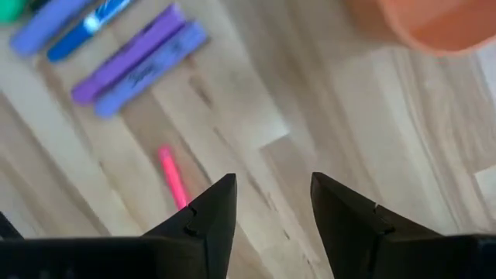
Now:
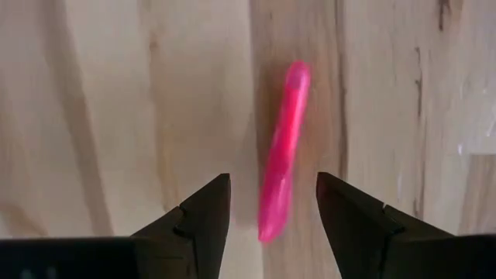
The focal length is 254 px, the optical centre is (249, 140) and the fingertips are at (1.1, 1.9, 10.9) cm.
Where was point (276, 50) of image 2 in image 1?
[150, 143]
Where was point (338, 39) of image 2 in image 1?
[172, 126]
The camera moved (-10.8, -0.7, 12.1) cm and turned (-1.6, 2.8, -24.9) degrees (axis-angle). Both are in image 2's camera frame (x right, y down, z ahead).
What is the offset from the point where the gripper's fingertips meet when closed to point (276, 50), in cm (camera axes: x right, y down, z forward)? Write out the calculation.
Match in image 1: (150, 143)
Lens distortion: small
Without the rotation = (150, 143) rotated by (1.6, -2.8, 24.9) degrees = (145, 91)
Disparity in x = 145 - 276 = -131 px
Pixels from centre = 145 - 249 = -104 px
Depth = (focal length * move right - pixels from centre * move ahead) / disparity = (254 * (-10.8) - (-104) * 12.1) / (-131) = (-2743.2 - (-1258.4)) / (-131) = -1484.8 / (-131) = 11.3 cm
Right of the camera = (x - centre x) * depth / focal length = (276 - 249) * 11.3 / 254 = 1.2 cm
Down from the camera = (y - centre y) * depth / focal length = (50 - 140) * 11.3 / 254 = -4.0 cm
Offset = (right, down, depth) - fingertips = (1.2, -4.0, 11.3) - (1.1, 1.9, 10.9) = (0.1, -5.9, 0.4) cm
Would closing now pinch that exact spot? no
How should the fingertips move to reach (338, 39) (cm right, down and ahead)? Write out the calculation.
Match in image 1: (172, 126)
Lens distortion: small
Without the rotation = (172, 126) rotated by (1.6, -2.8, 24.9) degrees = (173, 84)
Disparity in x = 173 - 338 = -165 px
Pixels from centre = 173 - 249 = -76 px
Depth = (focal length * move right - pixels from centre * move ahead) / disparity = (254 * (-10.8) - (-76) * 12.1) / (-165) = (-2743.2 - (-919.6)) / (-165) = -1823.6 / (-165) = 11.1 cm
Right of the camera = (x - centre x) * depth / focal length = (338 - 249) * 11.1 / 254 = 3.9 cm
Down from the camera = (y - centre y) * depth / focal length = (39 - 140) * 11.1 / 254 = -4.4 cm
Offset = (right, down, depth) - fingertips = (3.9, -4.4, 11.1) - (1.1, 1.9, 10.9) = (2.8, -6.3, 0.2) cm
Would closing now pinch that exact spot? no
